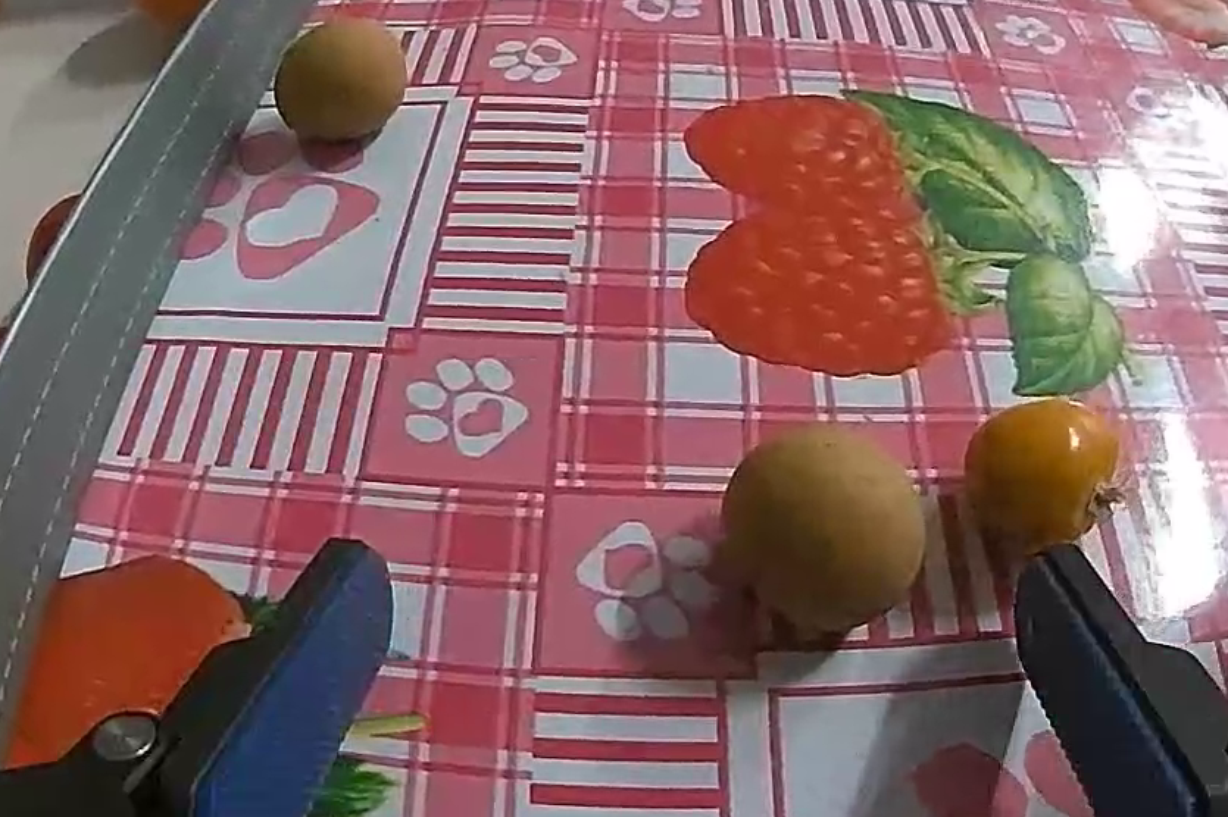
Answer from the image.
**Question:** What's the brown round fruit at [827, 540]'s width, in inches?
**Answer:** ~1.1 inches

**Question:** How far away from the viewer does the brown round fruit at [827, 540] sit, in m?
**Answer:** ~0.108 meters

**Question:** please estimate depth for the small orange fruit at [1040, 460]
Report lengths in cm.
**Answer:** ~11.9 centimeters

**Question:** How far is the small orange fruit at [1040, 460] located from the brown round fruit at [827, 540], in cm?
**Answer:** ~3.4 centimeters

